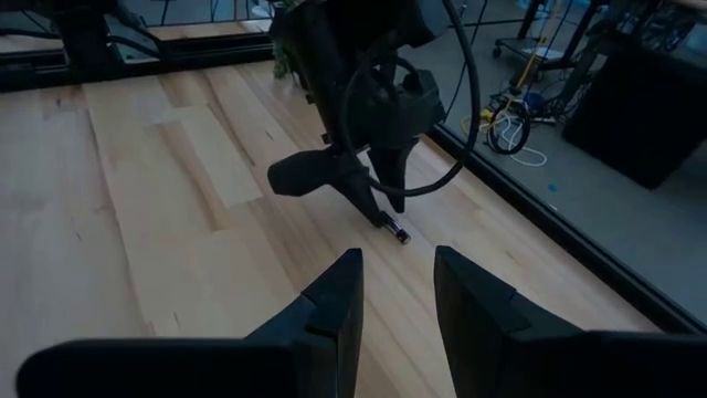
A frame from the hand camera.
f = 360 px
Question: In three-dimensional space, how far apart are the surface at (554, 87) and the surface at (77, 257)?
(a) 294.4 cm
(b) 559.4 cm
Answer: a

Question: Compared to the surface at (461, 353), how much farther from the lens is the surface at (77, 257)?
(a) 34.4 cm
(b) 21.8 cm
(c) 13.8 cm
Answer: b

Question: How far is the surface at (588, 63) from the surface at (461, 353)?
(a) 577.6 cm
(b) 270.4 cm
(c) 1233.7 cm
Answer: b

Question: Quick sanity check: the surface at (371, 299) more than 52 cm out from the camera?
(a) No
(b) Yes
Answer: a

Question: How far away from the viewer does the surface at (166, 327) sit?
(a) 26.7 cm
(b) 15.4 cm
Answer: a

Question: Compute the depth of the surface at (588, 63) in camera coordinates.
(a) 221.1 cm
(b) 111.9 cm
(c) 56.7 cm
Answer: a

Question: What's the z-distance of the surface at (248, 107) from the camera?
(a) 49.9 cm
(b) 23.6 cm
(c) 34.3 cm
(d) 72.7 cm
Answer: a

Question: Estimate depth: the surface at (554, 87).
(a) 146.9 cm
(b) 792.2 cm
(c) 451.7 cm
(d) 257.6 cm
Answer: d

